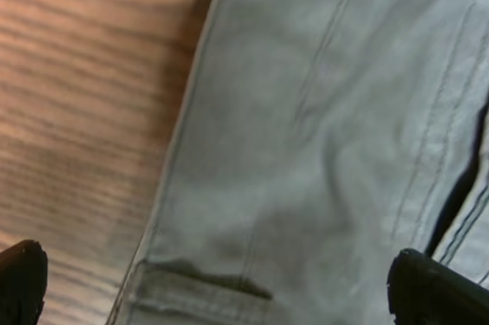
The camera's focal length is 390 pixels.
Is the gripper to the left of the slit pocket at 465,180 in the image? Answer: yes
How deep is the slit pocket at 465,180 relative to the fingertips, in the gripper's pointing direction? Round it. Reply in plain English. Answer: The fingertips would draw level with the slit pocket at 465,180 after a forward move of 0.06m.
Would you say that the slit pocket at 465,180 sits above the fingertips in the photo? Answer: Yes.
